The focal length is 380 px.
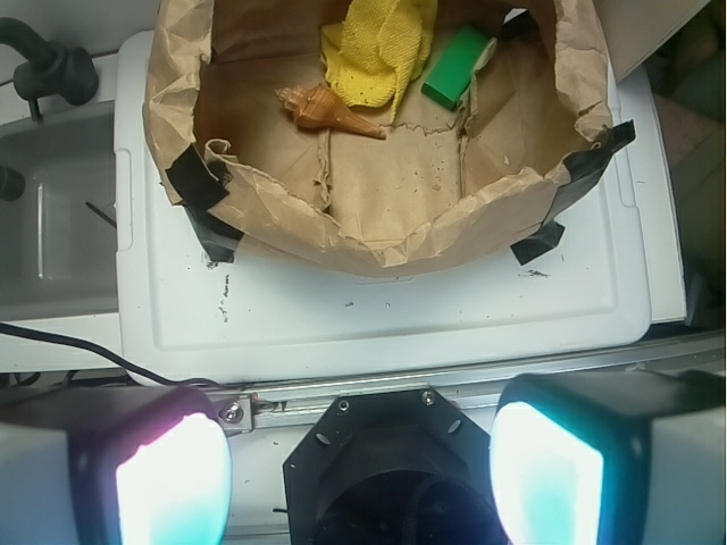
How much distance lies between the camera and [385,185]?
290 millimetres

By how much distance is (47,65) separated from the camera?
272 millimetres

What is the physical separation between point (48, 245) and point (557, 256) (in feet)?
1.578

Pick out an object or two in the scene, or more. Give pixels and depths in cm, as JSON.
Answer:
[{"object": "white bench", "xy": [375, 318], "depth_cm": 27.9}]

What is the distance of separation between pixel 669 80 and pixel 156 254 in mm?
448

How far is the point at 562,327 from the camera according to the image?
0.905 ft

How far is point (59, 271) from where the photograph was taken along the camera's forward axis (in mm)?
368

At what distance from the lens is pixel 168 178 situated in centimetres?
17.6

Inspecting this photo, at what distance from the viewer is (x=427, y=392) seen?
0.259 metres

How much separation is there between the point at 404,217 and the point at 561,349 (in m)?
0.154

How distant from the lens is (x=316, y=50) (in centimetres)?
29.5

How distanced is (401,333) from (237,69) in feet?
0.806

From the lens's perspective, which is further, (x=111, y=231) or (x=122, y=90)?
(x=111, y=231)

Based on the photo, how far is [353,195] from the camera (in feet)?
0.946

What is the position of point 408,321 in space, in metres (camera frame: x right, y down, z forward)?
(0.047, 0.032, 0.279)

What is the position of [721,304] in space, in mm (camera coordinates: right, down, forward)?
(310, 22, 276)
